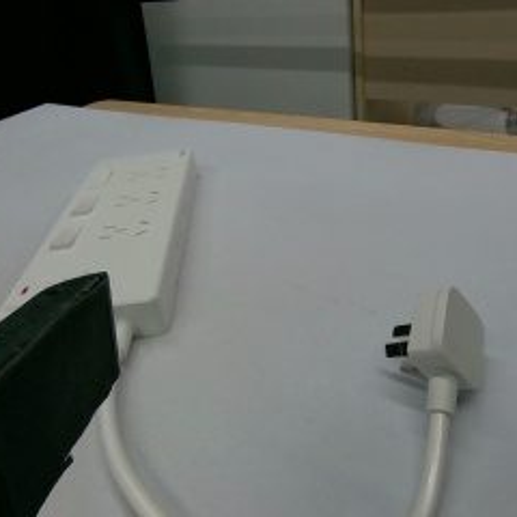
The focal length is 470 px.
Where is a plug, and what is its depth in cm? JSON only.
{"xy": [440, 347], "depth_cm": 18.3}
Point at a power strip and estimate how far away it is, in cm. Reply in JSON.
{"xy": [117, 233], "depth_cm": 29.9}
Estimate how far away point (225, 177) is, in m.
0.415
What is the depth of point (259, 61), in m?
1.667
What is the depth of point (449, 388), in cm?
18.5
